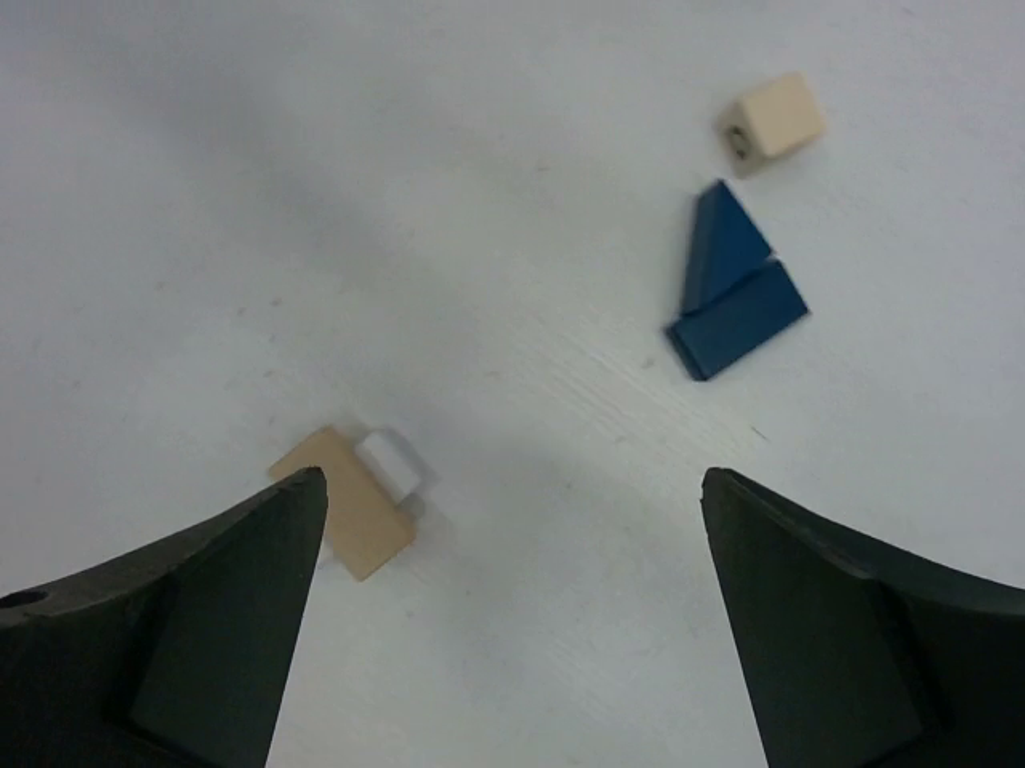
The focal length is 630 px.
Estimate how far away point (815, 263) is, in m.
0.29
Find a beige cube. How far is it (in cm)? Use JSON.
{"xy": [774, 119], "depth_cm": 27.2}
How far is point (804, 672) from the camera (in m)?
0.10
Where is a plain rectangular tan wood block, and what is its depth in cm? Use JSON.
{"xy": [369, 528], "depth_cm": 25.7}
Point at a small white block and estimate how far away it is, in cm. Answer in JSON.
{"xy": [378, 452], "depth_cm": 27.0}
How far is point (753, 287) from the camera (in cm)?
27.0
